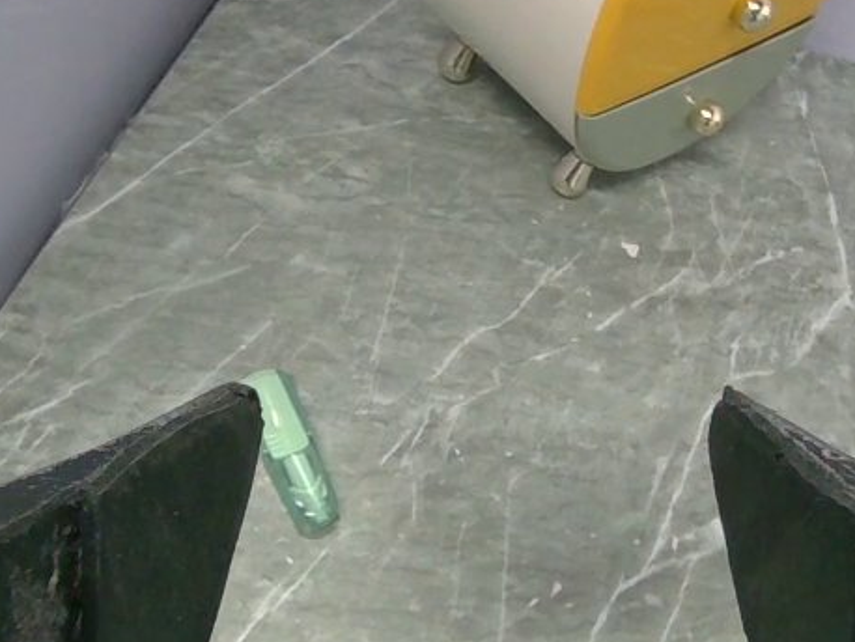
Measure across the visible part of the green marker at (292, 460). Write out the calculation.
Actual size ≈ 8.8 cm
Endpoints: (260, 373), (321, 535)
Size in pixels = √((321 - 260)² + (535 - 373)²) = 173 px
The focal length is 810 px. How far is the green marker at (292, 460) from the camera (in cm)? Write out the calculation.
Depth = focal length × actual size / size in pixels = 810 × 8.8 / 173 = 41.2 cm
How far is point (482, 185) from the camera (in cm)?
52.4
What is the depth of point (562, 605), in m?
0.383
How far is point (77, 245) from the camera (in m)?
0.447
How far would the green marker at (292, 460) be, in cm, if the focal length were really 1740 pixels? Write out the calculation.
Depth = focal length × actual size / size in pixels = 1740 × 8.8 / 173 = 88.5 cm
